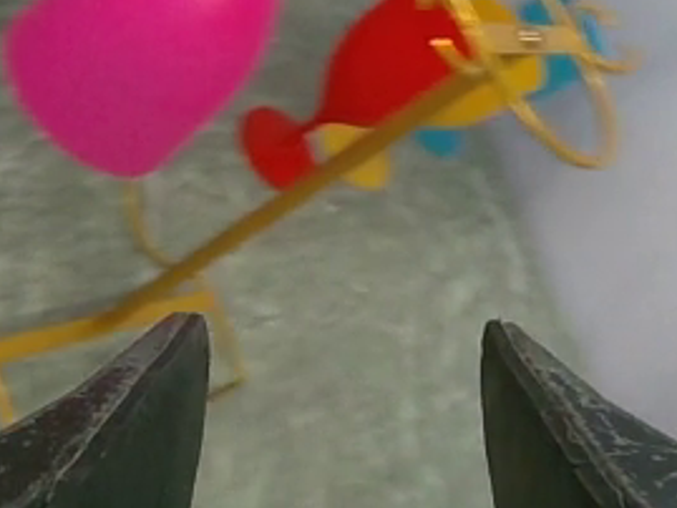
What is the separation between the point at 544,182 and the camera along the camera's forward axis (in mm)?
979

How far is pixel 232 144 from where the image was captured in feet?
2.36

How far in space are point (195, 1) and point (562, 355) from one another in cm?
64.0

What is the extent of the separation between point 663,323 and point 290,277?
0.40m

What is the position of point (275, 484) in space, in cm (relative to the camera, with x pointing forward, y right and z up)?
(61.8, -3.9, -14.3)

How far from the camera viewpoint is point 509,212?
3.078 feet

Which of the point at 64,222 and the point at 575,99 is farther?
the point at 575,99

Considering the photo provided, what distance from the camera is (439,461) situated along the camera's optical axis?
727 millimetres

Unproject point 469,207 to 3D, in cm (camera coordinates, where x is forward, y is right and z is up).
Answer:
(89.8, 12.0, 4.3)

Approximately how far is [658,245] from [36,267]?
578mm

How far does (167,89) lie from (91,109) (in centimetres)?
3.1

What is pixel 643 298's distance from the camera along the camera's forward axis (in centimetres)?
92.0

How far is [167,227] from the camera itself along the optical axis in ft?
2.11

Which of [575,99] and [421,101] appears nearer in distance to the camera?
[421,101]

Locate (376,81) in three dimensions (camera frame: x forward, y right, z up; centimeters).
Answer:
(64.6, 2.5, 11.4)

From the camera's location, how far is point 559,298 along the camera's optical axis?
0.94 metres

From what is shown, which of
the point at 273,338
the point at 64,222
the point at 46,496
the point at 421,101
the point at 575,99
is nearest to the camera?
the point at 46,496

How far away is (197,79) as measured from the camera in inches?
14.25

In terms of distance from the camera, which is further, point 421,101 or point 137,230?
point 137,230

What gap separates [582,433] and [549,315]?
0.84 metres

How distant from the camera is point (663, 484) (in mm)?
82

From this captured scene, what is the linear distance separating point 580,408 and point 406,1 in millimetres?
574

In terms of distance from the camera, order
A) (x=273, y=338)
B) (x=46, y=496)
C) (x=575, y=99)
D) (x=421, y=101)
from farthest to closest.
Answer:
(x=575, y=99)
(x=273, y=338)
(x=421, y=101)
(x=46, y=496)
